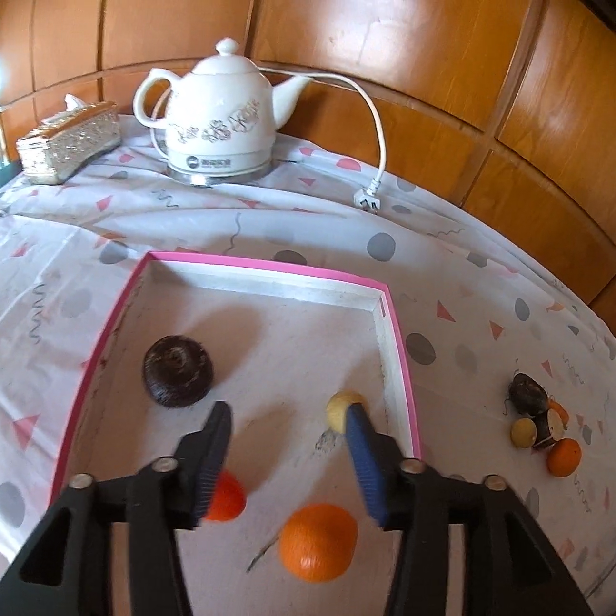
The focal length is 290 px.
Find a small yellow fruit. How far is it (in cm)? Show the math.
Position in the image: (335, 424)
Opposite edges: (328, 424), (359, 393)
Size in the image = √((359 - 328)² + (424 - 393)²) = 44 px
True size ≈ 2.5 cm
Distance from the camera = focal length · true size / size in the image = 290 · 2.5 / 44 = 16.5 cm
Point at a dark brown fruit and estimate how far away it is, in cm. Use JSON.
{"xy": [176, 366], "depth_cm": 15.0}
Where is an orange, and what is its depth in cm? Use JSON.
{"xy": [317, 540], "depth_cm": 9.8}
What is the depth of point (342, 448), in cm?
15.9
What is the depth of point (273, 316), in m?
0.207
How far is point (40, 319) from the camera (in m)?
0.175
